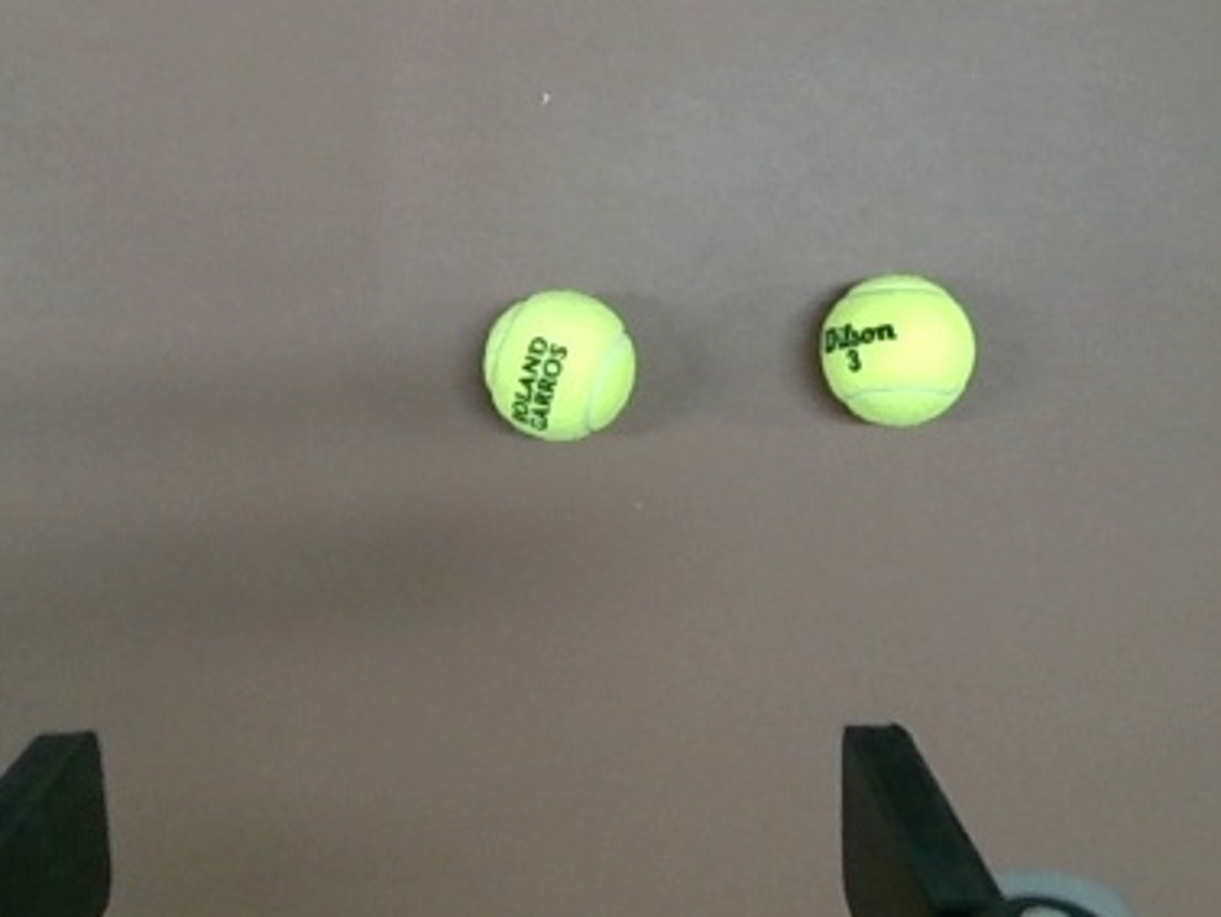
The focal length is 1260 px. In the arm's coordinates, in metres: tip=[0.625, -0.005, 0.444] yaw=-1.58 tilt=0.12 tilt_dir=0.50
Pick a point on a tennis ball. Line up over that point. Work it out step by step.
Tennis ball: pixel (561, 361)
Where the gripper would land: (577, 419)
Error right in the picture ≈ -0.006 m
Error up in the picture ≈ 0.026 m
Picture right, in the arm's axes = (cos(yaw), sin(yaw)) = (cos(-1.58), sin(-1.58)) = (-0.009, -1.000)
Picture up, in the arm's axes = (-sin(yaw), cos(yaw)) = (1.000, -0.009)
Move = error right × picture right + error up × picture up = -0.006 × (-0.009, -1.000) + 0.026 × (1.000, -0.009) = (0.026, 0.006) m
Target = tip + move = (0.625, -0.005) + (0.026, 0.006) = (0.651, 0.001) m
Distance to move = √(0.026² + 0.006²) = 0.027 m
Lined up already (within 0.02 m)? 0.027 ≥ 0.02, so no
